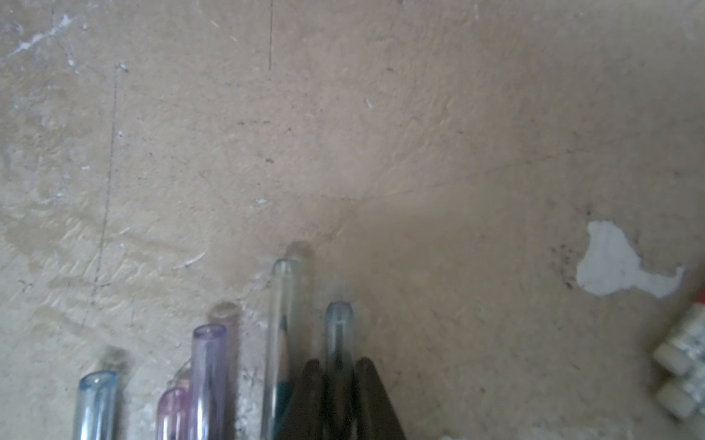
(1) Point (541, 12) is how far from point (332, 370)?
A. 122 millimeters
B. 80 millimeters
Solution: A
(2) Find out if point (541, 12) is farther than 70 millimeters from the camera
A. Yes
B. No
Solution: A
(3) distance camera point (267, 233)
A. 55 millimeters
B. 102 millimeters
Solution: B
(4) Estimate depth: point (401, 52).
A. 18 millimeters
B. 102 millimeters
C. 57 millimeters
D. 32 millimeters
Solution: B
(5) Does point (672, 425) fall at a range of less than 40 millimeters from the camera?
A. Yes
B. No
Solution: B
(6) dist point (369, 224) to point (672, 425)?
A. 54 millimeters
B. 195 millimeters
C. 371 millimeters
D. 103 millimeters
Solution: D
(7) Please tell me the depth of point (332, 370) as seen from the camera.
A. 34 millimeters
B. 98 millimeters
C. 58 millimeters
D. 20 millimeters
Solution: B
